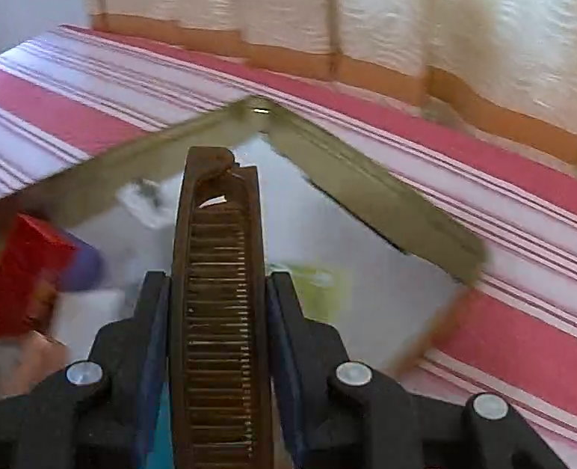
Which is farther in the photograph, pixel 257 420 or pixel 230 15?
pixel 230 15

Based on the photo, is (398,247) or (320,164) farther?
(320,164)

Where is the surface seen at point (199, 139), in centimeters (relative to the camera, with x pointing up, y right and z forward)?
(6.3, -5.9, 29.7)

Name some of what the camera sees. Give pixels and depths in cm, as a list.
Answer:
- brown comb [220,311]: 11.0 cm
- metal tray [366,176]: 27.4 cm
- red brick [26,289]: 19.6 cm

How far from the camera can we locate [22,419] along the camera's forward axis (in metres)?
0.07

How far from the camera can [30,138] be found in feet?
1.12

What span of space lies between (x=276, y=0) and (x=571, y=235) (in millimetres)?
321

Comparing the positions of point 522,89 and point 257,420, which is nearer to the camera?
point 257,420

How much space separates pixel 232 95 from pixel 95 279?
0.24m

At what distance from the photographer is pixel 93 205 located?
268 millimetres

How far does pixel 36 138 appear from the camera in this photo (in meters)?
0.34

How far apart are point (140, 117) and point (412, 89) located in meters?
0.24

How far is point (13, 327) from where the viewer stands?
0.20 metres

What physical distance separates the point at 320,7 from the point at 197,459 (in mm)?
372

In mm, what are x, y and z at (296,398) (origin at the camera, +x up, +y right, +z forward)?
(-30, 2, 81)

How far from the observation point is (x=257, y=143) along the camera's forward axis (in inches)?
12.97

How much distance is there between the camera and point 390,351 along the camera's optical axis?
8.99 inches

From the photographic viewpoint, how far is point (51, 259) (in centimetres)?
19.8
